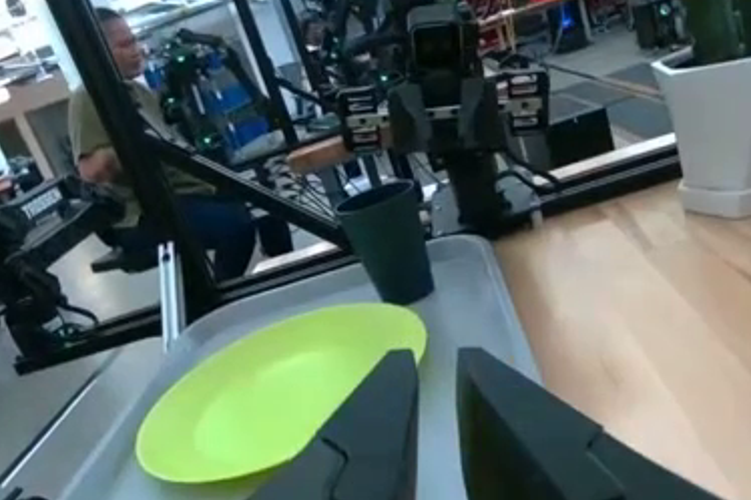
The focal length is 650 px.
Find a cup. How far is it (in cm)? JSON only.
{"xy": [378, 213], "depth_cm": 60.2}
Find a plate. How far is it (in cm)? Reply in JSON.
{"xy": [239, 414], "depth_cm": 53.5}
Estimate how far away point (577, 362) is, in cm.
45.9
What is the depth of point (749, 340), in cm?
41.9
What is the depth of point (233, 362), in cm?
60.3
